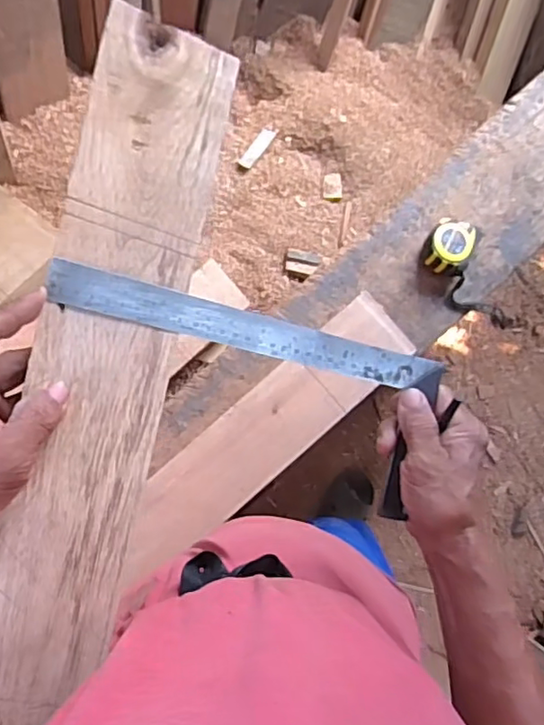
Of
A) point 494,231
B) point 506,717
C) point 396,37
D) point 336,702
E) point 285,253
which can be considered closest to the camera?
point 336,702

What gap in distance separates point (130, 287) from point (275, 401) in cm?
39.6

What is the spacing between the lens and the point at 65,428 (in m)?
0.384

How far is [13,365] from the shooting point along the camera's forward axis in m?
0.403

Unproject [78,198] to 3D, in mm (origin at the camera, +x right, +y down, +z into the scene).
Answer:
(-125, -100, 401)

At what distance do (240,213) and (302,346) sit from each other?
66.6 centimetres

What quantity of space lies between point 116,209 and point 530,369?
1.322 metres

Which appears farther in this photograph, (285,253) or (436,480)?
(285,253)

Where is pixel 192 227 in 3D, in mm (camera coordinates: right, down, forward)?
(-56, -86, 429)

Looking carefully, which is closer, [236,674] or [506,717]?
[236,674]

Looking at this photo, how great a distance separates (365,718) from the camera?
0.969 ft

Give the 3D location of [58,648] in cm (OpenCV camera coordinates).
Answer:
(-14.4, 19.4, 36.8)

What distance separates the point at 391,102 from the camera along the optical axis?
4.355 ft

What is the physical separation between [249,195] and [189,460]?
0.529m

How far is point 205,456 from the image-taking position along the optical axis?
2.450 ft

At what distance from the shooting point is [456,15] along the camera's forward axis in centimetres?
139.2

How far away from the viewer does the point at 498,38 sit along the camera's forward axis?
1.413 metres

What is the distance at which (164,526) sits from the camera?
2.414 feet

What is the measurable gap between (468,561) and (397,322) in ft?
1.558

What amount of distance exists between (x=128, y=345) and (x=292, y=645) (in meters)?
0.225

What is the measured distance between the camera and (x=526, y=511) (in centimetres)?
141.1

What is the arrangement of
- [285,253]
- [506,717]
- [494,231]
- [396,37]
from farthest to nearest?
1. [396,37]
2. [285,253]
3. [494,231]
4. [506,717]

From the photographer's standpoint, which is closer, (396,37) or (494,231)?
(494,231)
